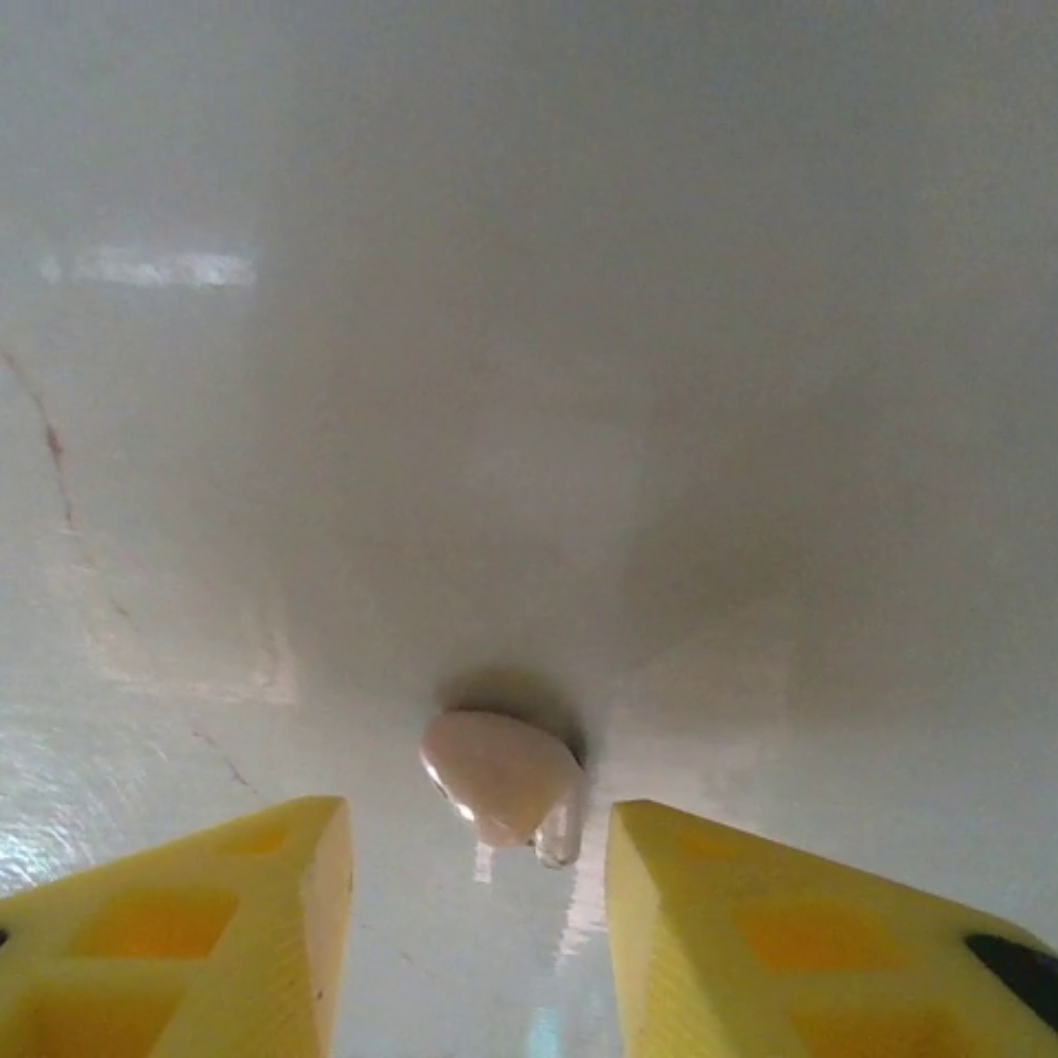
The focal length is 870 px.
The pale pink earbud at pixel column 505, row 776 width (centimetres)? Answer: Looks like 1.4 cm.
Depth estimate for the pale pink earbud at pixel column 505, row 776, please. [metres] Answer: 0.095 m, roughly.
